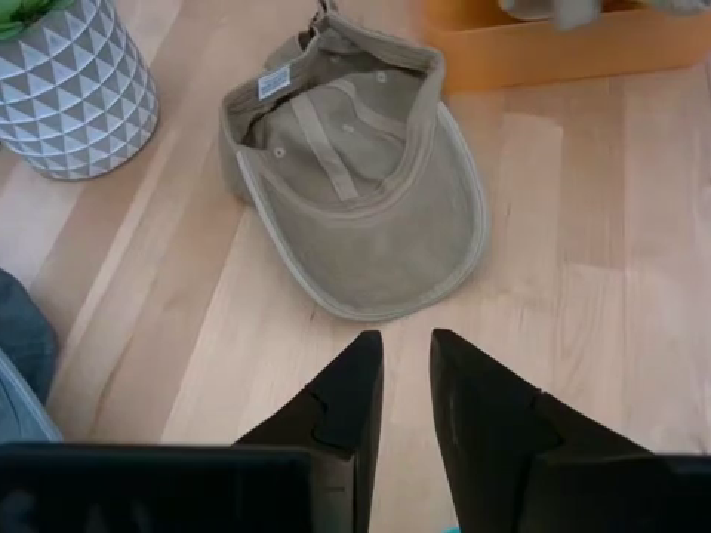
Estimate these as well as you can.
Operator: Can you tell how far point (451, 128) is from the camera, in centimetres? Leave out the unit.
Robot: 34.2
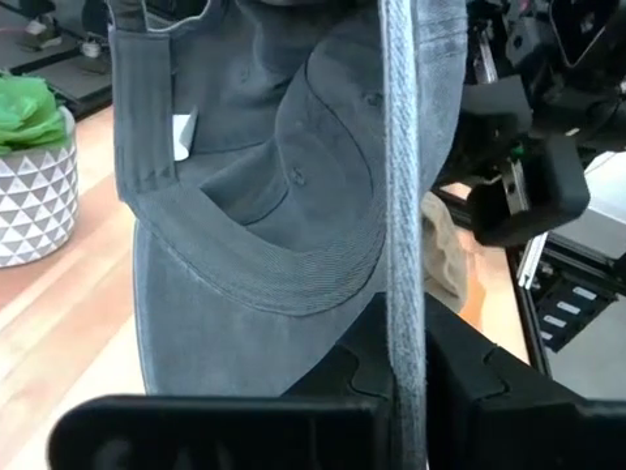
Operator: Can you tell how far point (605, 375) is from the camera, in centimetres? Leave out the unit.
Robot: 207.9
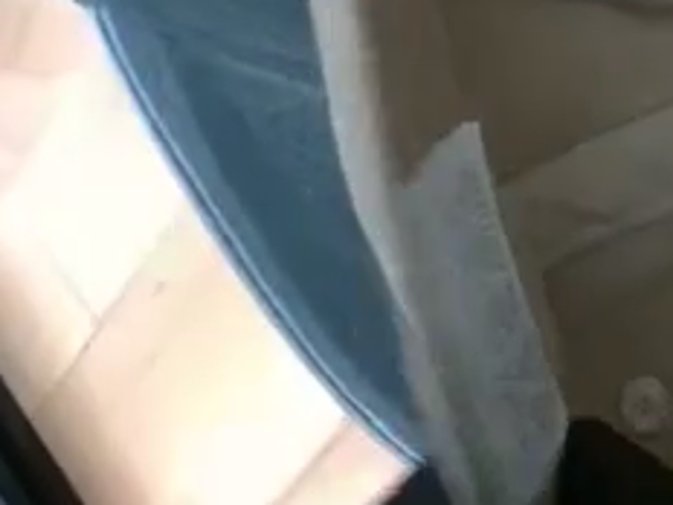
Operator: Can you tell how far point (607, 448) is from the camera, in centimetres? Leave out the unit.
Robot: 9.0
